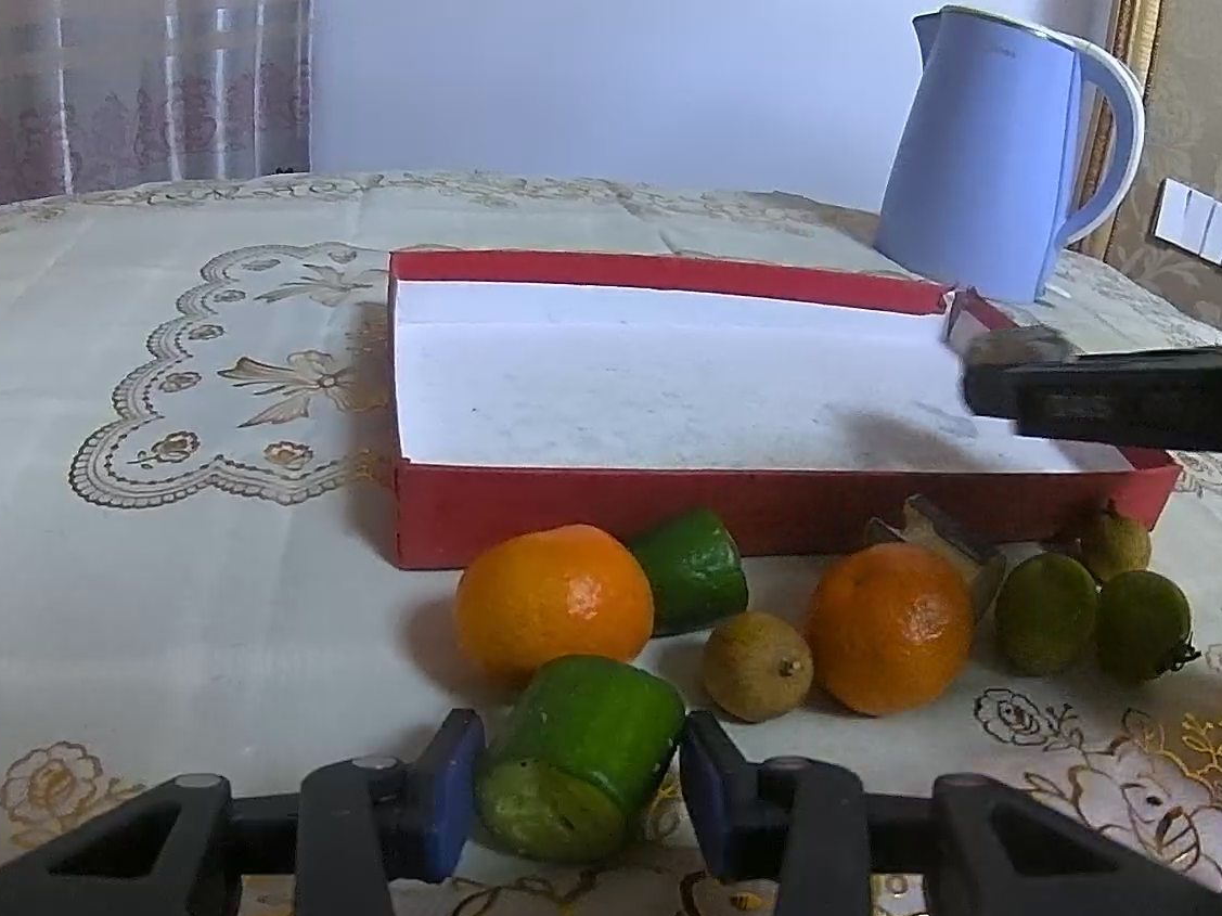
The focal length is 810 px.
Q1. In the camera's image, would moving the blue kettle straight to the right head it toward the small yellow fruit at (756, 658)?
A1. no

Q2. Would a person facing the camera see the small yellow fruit at (756, 658) to the right of the blue kettle?
A2. yes

Q3. If they were exactly equal in size, which would fill more of the frame: the blue kettle or the small yellow fruit at (756, 658)?
A3. the small yellow fruit

